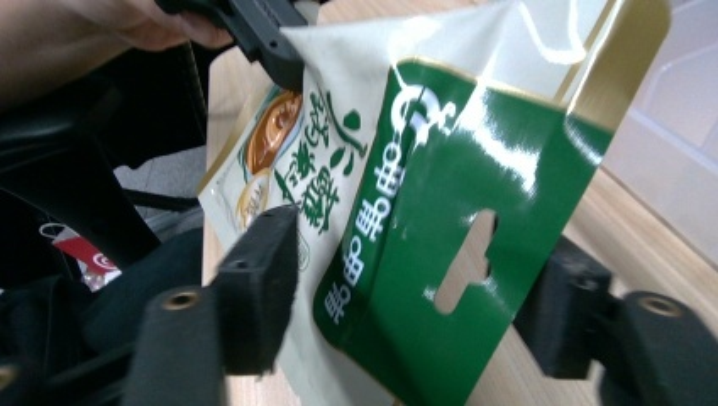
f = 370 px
Operator: Depth-wise, pixel (x=70, y=257) or pixel (x=112, y=283): which comes first?
Robot: Pixel (x=112, y=283).
Operator: How far away from the viewer does pixel (x=508, y=367) sit?
Robot: 14.2 cm.
Operator: Identify whichever of pixel (x=595, y=249) and pixel (x=234, y=301) lies farther from the camera.
Robot: Pixel (x=595, y=249).
